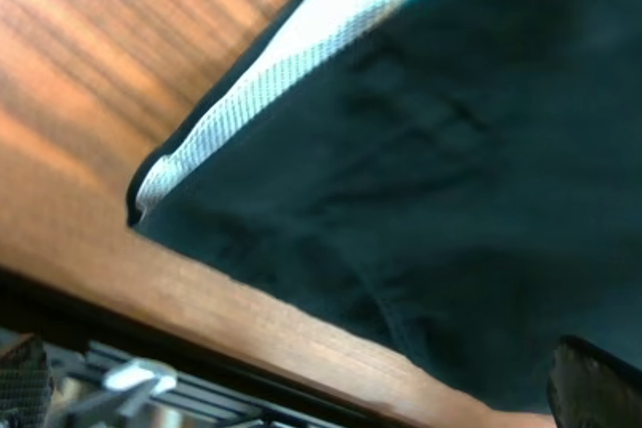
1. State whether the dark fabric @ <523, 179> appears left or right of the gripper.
Right
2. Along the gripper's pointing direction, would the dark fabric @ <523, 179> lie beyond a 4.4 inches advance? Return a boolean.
False
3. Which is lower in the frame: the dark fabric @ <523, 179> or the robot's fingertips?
The robot's fingertips
